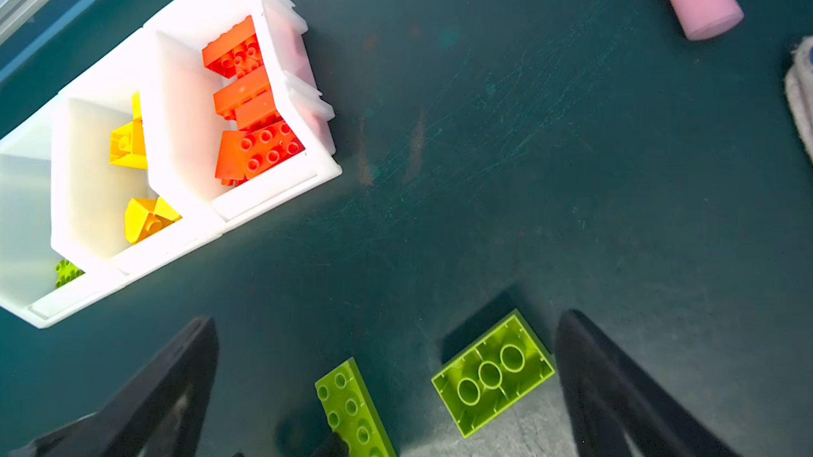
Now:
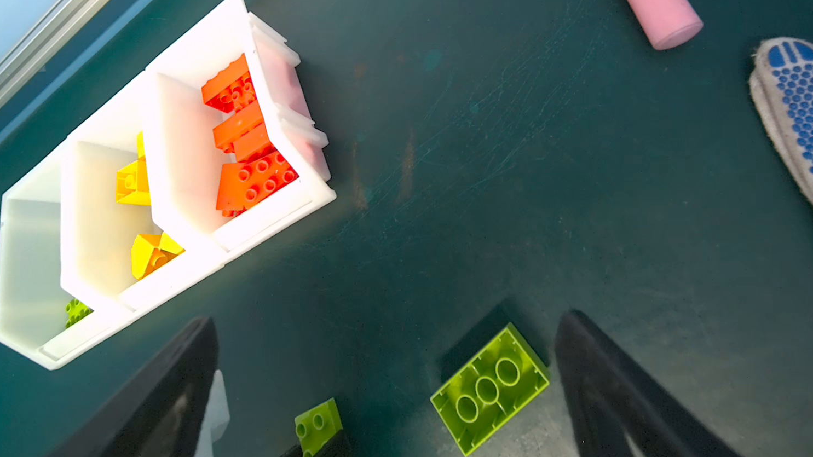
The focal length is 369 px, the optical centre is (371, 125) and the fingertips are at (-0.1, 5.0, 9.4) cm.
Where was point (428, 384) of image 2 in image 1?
[428, 365]
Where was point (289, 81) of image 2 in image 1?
[296, 49]
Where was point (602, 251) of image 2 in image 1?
[615, 244]
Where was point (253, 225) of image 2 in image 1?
[254, 196]
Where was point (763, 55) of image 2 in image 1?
[804, 52]
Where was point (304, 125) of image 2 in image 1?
[311, 96]
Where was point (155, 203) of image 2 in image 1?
[152, 167]
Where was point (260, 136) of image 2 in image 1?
[264, 104]
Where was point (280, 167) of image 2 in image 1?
[284, 138]
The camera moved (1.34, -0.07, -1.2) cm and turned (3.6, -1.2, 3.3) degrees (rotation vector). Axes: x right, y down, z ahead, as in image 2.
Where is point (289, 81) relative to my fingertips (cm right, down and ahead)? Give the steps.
Same point in image 1: (296, 49)
Lens distortion: small
With the camera's turn undone = (296, 49) rotated by (-3.6, 1.2, -3.3) degrees = (301, 77)
Disparity in x = 301 − 289 = 12 px
Pixels from centre = 301 − 371 = -70 px
Depth = (focal length × move right − pixels from centre × move ahead) / disparity = (369 × 1.34 − (-70) × (-1.2)) / 12 = (494.46 − 84) / 12 = 410.46 / 12 = 34.2 cm
Right of the camera ≈ -7.6 cm
Down from the camera ≈ -3.8 cm
Offset = (right, down, depth) − fingertips = (-7.6, -3.8, 34.2) − (-0.1, 5.0, 9.4) = (-7.5, -8.8, 24.8) cm
Would the fingertips close on that exact spot? no
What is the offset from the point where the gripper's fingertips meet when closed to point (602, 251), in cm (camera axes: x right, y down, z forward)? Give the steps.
Same point in image 1: (615, 244)
Lens distortion: small
With the camera's turn undone = (615, 244) rotated by (-3.6, 1.2, -3.3) degrees = (639, 257)
Disparity in x = 639 − 602 = 37 px
Pixels from centre = 639 − 371 = 268 px
Depth = (focal length × move right − pixels from centre × move ahead) / disparity = (369 × 1.34 − 268 × (-1.2)) / 37 = (494.46 − (-321.6)) / 37 = 816.06 / 37 = 22.1 cm
Right of the camera ≈ 13.8 cm
Down from the camera ≈ 7.1 cm
Offset = (right, down, depth) − fingertips = (13.8, 7.1, 22.1) − (-0.1, 5.0, 9.4) = (13.9, 2.1, 12.7) cm
Would the fingertips close on that exact spot? no
